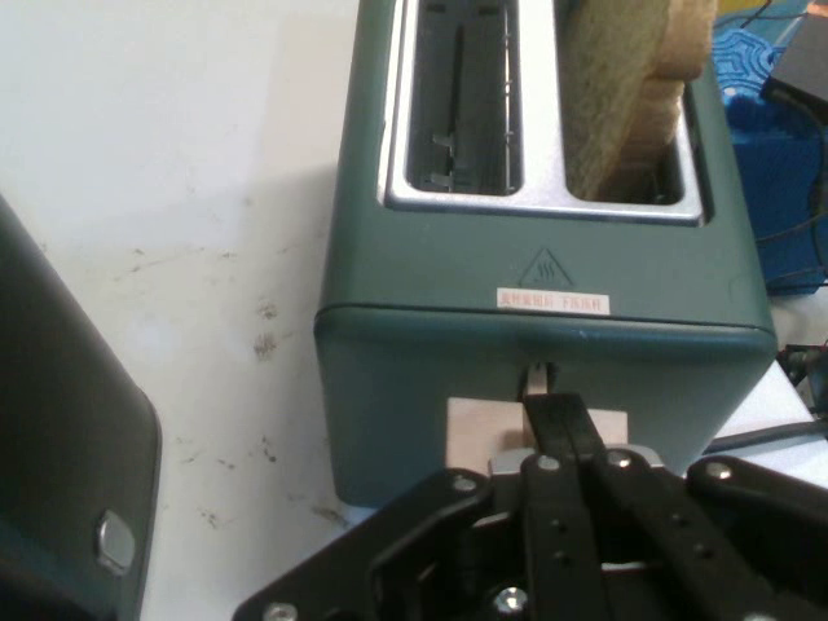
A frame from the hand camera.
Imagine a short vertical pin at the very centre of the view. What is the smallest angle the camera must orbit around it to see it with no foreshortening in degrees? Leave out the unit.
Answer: 57
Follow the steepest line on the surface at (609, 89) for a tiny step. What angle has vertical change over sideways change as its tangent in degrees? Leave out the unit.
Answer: 80
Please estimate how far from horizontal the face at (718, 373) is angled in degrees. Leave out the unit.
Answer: 88
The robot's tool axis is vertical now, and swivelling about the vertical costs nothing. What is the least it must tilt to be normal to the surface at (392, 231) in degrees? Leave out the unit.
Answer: 2
